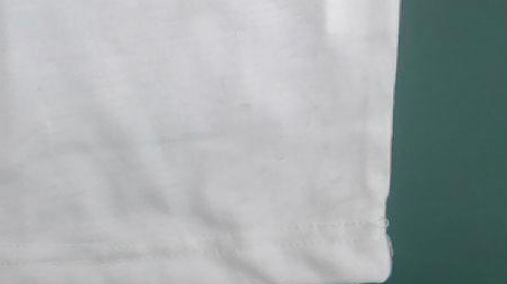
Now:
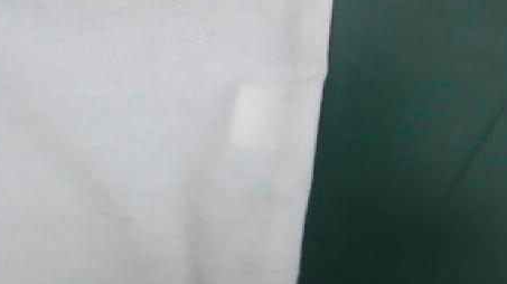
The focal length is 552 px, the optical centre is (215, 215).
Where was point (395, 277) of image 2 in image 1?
out of view
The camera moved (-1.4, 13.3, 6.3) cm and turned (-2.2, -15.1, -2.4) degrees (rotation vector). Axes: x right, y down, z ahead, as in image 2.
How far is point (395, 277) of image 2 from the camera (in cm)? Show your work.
In image 1: out of view, so can't triangulate
Depth by eye ≈ 16.9 cm
